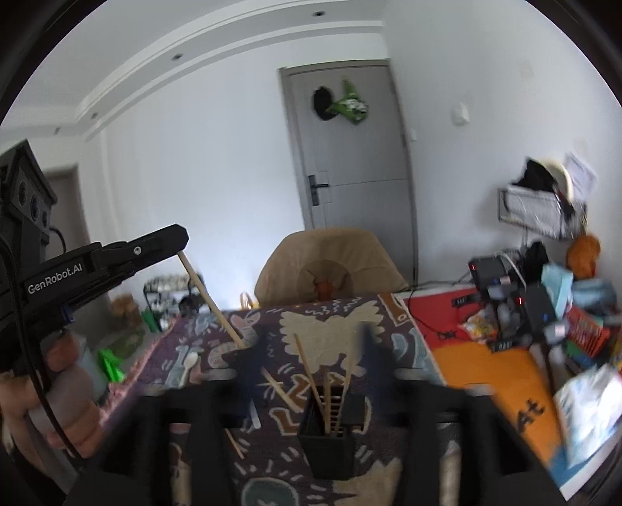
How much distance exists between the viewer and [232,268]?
6.362 feet

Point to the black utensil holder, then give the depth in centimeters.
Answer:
[328,444], 17.9 centimeters

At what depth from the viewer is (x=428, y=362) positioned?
14.70 inches

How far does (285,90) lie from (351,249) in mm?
1433

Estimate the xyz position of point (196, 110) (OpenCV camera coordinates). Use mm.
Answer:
(-962, -1278, 1465)

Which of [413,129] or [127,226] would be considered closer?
[413,129]

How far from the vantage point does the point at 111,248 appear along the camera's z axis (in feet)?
0.312

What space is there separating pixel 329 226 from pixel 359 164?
0.517m

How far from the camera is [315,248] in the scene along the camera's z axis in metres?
0.864

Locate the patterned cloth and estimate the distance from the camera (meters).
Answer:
(330,334), 0.523 meters

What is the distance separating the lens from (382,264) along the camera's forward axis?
72.7 centimetres

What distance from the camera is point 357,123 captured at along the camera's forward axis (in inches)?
58.93

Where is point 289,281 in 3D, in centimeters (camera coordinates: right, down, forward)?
(-9.5, 5.0, 87.7)

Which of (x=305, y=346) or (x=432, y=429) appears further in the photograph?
(x=305, y=346)

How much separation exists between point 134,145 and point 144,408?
8.185 feet

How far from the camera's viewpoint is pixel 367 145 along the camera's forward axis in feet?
5.109

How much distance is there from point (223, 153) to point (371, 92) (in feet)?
4.001

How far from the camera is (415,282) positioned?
1.915 metres

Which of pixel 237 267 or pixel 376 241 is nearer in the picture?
pixel 376 241
